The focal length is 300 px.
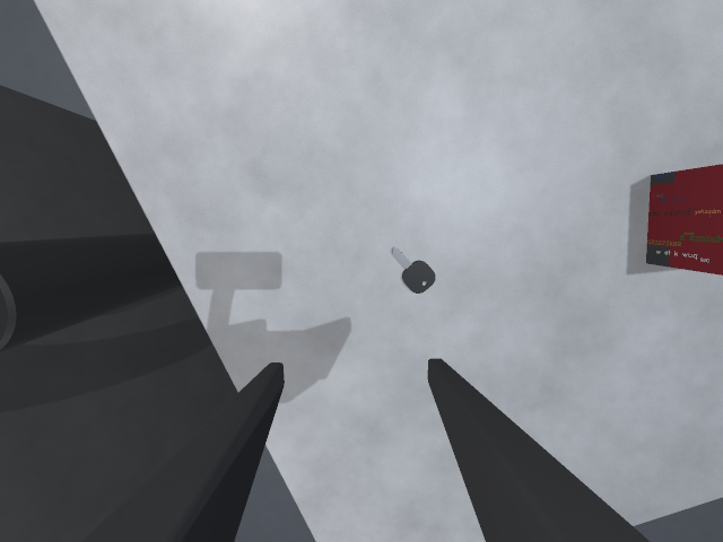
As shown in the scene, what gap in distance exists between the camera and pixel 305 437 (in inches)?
10.50

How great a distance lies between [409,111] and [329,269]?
0.13 m

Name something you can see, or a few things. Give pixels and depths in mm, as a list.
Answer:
- key (415,273): 238 mm

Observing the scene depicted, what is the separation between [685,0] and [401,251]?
0.855ft

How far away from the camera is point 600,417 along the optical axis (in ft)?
0.86

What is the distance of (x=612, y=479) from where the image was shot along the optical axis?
273 mm

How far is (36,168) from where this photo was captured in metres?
0.52

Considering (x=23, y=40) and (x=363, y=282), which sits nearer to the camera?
(x=363, y=282)

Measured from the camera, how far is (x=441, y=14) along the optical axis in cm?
21.1

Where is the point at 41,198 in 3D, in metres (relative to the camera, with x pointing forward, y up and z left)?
(0.509, 0.123, 0.542)

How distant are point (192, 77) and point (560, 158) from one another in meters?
0.28

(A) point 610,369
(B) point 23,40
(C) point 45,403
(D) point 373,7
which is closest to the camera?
(D) point 373,7

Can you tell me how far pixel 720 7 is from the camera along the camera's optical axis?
0.21 m

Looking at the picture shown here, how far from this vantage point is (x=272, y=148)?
226 mm

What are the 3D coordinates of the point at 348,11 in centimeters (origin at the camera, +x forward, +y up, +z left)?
(21.1, 18.2, 0.9)

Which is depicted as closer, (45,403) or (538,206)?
(538,206)

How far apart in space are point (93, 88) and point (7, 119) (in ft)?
1.66

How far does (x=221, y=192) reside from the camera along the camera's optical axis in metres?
0.23
